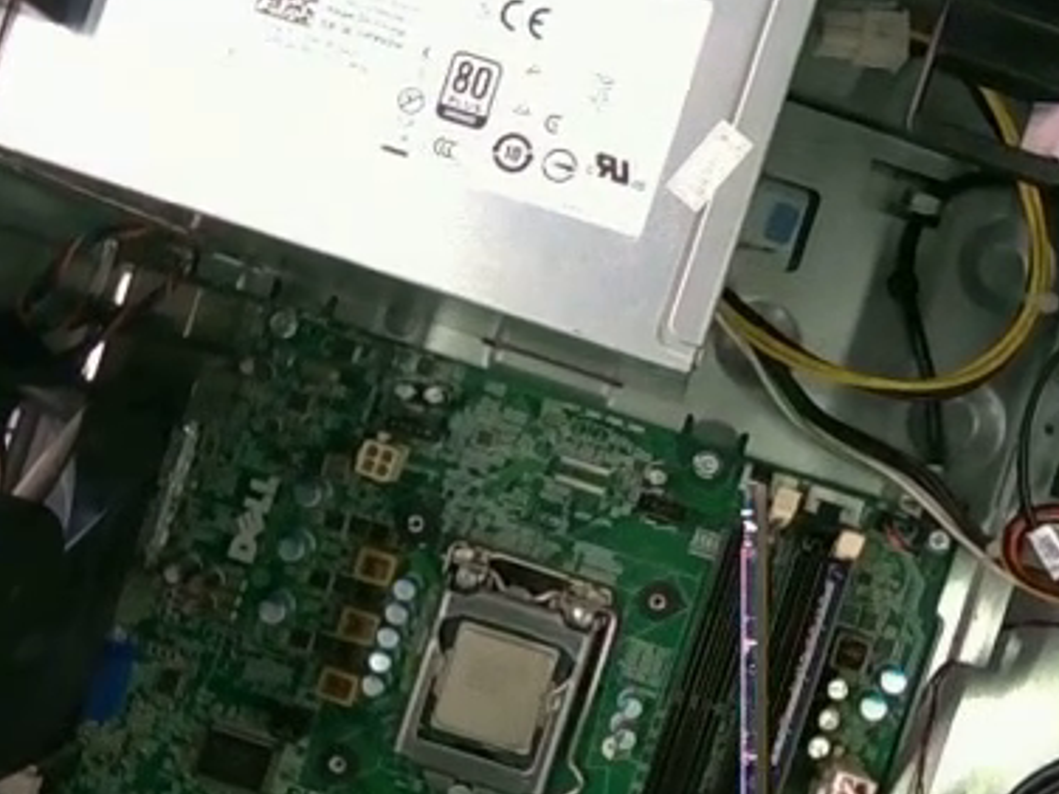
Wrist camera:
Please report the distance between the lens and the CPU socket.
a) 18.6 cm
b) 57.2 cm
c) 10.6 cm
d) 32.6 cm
d
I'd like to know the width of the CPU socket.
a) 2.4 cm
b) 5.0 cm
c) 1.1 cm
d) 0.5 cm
b
